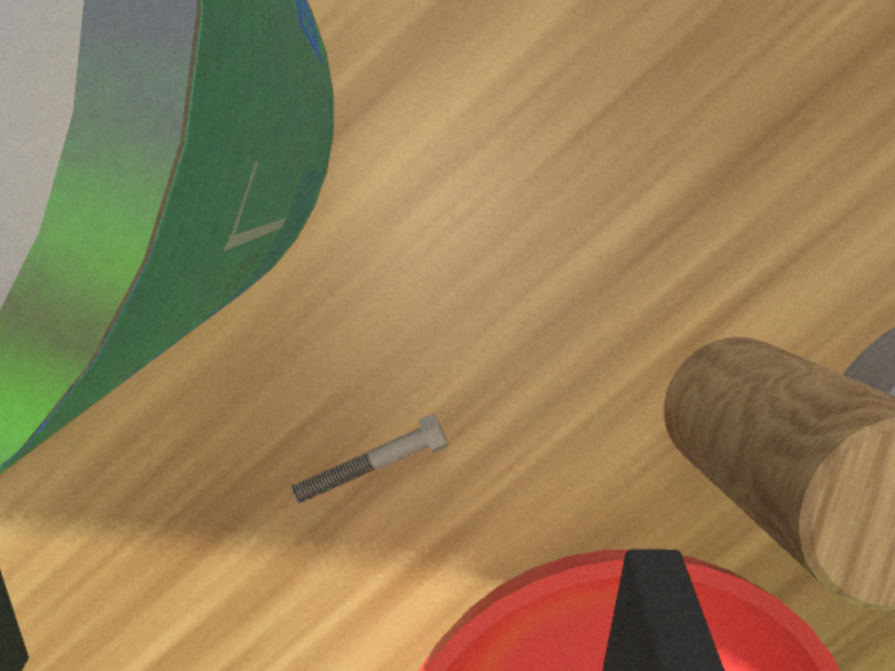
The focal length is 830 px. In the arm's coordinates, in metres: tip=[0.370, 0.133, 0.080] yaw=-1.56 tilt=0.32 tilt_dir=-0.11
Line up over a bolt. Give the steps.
Bolt: pixel (373, 459)
Going straight down, the gripper lands at: (333, 491)
Error right in the image ≈ 0.008 m
Error up in the image ≈ 0.008 m
Image right, in the arm's axes = (cos(yaw), sin(yaw)) = (cos(-1.56), sin(-1.56)) = (0.011, -1.000)
Image up, in the arm's axes = (-sin(yaw), cos(yaw)) = (1.000, 0.011)
Move = error right · image right + error up · image up = 0.008 · (0.011, -1.000) + 0.008 · (1.000, 0.011) = (0.008, -0.008) m
Goal = tip + move = (0.370, 0.133) + (0.008, -0.008) = (0.378, 0.125) m
Distance to move = √(0.008² + (-0.008)²) = 0.011 m
Lined up before the move (within 0.02 m)? 0.011 < 0.02, so yes
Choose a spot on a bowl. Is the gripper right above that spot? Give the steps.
Bowl: pixel (565, 650)
Going straight down, the gripper lands at: (333, 491)
Error right in the image ≈ 0.047 m
Error up in the image ≈ -0.032 m
Image right, in the arm's axes = (cos(yaw), sin(yaw)) = (cos(-1.56), sin(-1.56)) = (0.011, -1.000)
Image up, in the arm's axes = (-sin(yaw), cos(yaw)) = (1.000, 0.011)
Move = error right · image right + error up · image up = 0.047 · (0.011, -1.000) + (-0.032) · (1.000, 0.011) = (-0.031, -0.047) m
Goal = tip + move = (0.370, 0.133) + (-0.031, -0.047) = (0.339, 0.086) m
Distance to move = √((-0.031)² + (-0.047)²) = 0.056 m
Lined up (within 0.02 m)? 0.056 ≥ 0.02, so no
